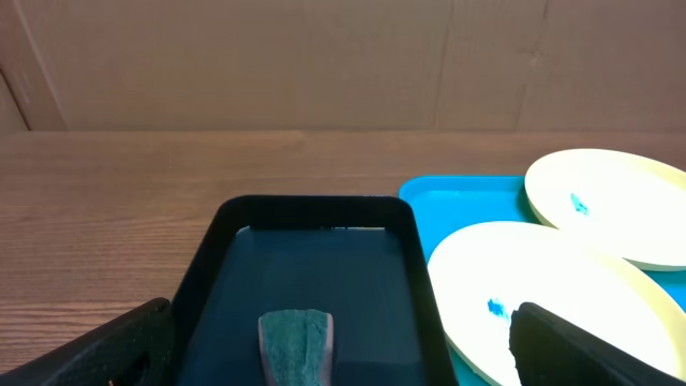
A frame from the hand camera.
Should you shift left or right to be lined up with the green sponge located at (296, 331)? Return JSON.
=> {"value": "left"}
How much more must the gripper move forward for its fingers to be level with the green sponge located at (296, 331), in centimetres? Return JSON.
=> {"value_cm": 10.0}
